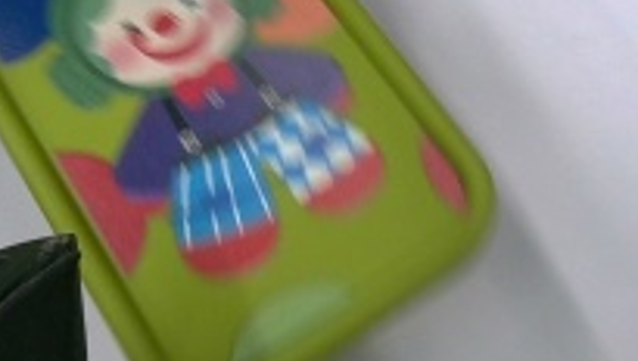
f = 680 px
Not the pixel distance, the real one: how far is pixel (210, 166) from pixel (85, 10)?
4.5 cm
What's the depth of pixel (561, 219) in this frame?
20.3 cm
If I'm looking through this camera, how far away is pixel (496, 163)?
21.3 cm
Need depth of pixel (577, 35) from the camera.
23.3 cm
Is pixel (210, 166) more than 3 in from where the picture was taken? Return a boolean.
true
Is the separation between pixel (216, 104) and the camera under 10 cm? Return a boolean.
false
